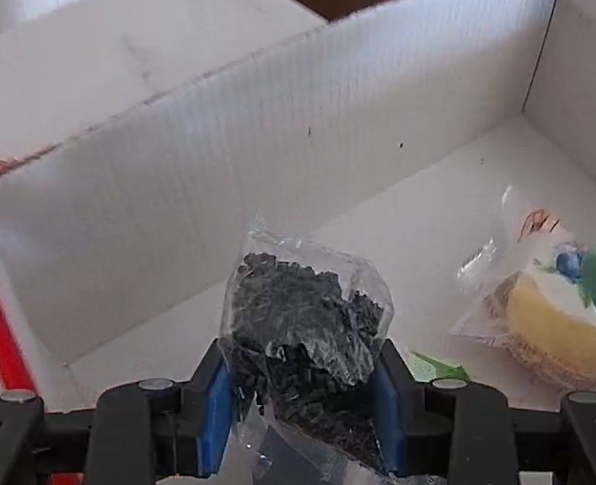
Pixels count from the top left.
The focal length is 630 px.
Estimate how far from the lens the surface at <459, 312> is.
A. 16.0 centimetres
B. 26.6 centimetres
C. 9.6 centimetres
B
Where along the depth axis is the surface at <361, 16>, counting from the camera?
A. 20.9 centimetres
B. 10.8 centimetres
A
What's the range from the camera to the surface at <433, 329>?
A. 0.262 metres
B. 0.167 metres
A
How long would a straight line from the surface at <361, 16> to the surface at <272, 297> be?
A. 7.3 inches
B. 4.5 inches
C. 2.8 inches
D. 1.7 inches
B
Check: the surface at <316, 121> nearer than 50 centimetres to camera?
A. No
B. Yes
B
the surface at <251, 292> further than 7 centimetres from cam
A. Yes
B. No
A
